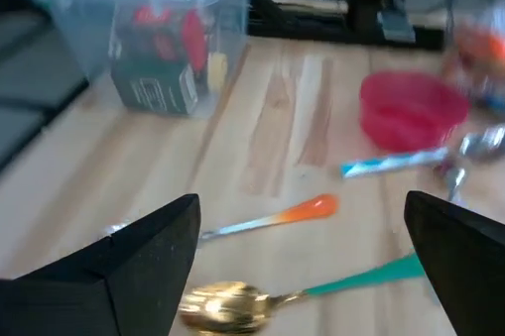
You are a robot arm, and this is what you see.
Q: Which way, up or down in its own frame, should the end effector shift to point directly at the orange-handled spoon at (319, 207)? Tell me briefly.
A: It's down in the gripper's frame.
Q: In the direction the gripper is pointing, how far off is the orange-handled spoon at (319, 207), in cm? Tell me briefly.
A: About 17.0 cm.
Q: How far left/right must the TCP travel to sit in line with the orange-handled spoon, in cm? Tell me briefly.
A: Approximately 2.5 cm to the right.
